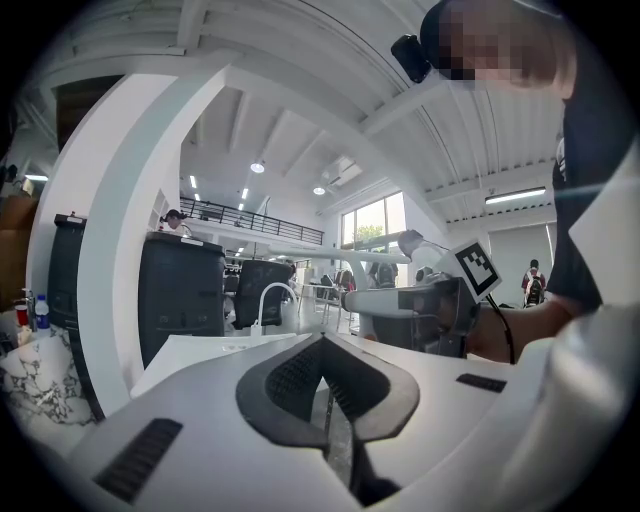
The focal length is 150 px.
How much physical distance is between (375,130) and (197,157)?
6456 millimetres

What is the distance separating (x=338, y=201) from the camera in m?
6.041

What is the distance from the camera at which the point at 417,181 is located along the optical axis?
7.389 feet

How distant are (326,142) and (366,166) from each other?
5.090 feet

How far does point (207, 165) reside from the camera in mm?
4480

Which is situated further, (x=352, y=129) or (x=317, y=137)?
(x=317, y=137)

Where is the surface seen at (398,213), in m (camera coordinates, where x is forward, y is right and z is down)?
(4.657, 2.649, -1.445)

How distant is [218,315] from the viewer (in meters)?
0.863

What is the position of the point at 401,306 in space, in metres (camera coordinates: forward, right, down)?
(0.136, 0.081, 0.050)

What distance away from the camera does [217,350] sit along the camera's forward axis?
552 mm

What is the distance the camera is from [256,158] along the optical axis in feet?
16.736

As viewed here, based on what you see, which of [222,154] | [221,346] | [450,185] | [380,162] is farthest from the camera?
[222,154]

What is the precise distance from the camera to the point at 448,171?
1.792m

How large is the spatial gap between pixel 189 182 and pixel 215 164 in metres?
1.265

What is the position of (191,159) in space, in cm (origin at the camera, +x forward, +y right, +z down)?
(404.2, -481.2, -363.4)

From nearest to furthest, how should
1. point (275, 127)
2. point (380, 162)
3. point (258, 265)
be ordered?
point (258, 265), point (380, 162), point (275, 127)

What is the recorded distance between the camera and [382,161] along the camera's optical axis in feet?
5.481

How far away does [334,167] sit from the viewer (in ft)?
16.068

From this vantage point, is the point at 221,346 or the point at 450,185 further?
the point at 450,185

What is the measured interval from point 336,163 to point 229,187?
439.0cm

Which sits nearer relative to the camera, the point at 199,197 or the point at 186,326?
the point at 186,326

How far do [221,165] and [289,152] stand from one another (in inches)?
108.06

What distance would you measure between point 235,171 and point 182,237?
20.175ft
